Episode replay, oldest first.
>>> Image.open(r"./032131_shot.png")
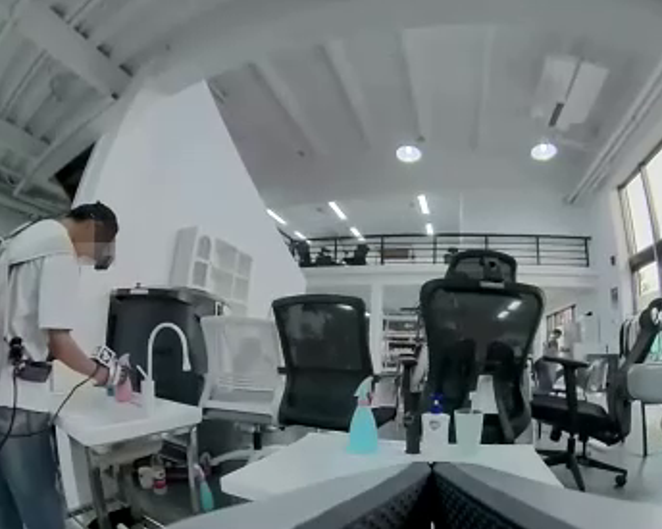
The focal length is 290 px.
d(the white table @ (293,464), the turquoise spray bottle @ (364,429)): 0.21 m.
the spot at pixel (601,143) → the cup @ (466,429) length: 6.63 m.
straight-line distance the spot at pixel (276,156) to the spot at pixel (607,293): 7.95 m.
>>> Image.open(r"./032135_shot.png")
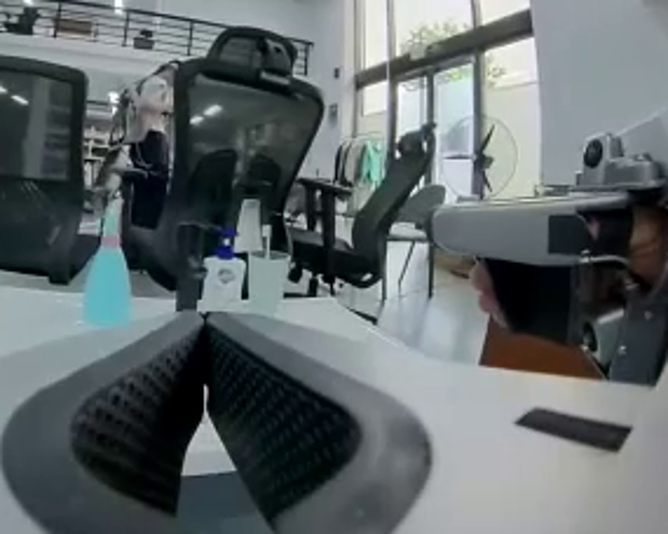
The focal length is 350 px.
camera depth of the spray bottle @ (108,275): 0.51 m.
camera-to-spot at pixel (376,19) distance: 5.47 m.
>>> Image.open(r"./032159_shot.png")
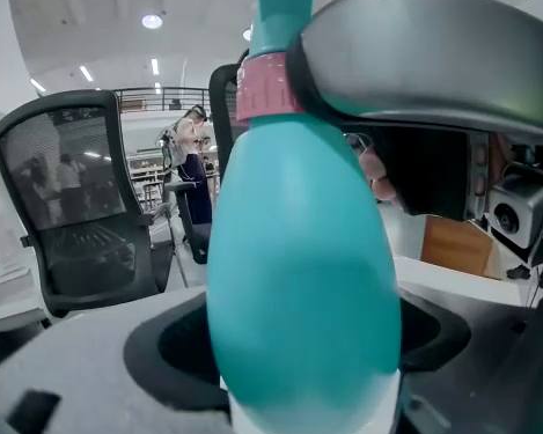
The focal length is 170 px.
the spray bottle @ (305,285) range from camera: 0.06 m.
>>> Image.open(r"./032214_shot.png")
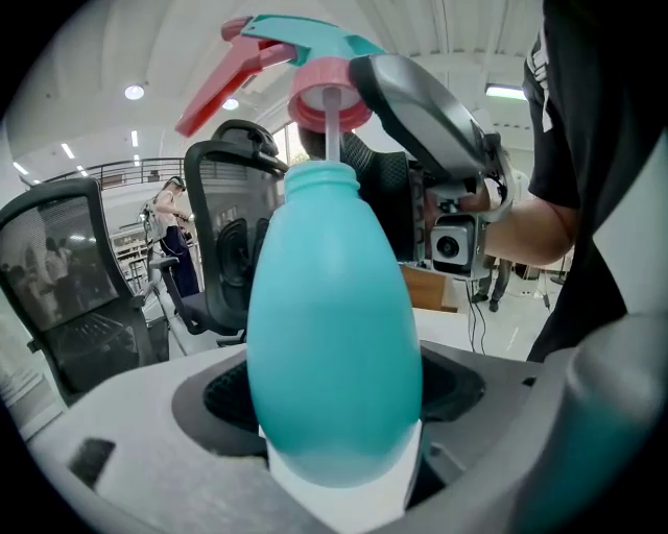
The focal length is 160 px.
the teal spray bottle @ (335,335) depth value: 0.06 m.
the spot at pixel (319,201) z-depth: 0.07 m.
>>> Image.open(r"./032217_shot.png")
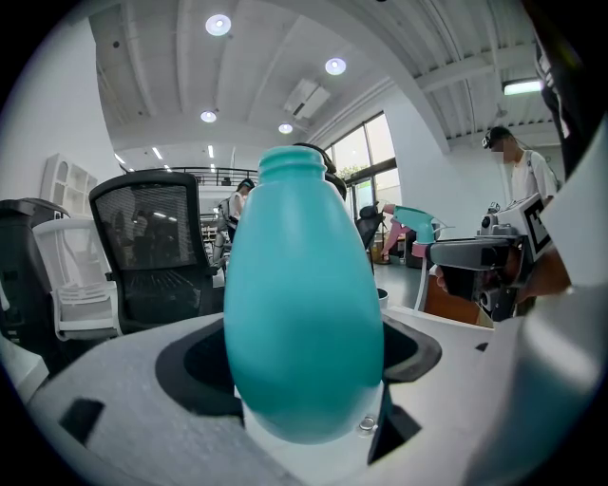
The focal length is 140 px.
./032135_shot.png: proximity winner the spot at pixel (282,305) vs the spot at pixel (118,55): The spot at pixel (282,305).
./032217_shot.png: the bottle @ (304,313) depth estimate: 0.06 m.
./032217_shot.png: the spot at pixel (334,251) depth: 0.07 m.
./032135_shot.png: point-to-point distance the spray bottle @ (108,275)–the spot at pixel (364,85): 6.39 m.
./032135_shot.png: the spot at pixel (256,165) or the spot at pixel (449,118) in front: The spot at pixel (256,165).
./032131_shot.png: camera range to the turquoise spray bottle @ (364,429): 0.71 m.
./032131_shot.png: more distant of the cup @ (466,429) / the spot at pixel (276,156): The spot at pixel (276,156).
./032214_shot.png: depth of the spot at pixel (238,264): 0.55 m.
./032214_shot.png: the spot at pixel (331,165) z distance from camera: 0.08 m.
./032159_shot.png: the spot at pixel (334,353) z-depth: 0.05 m.
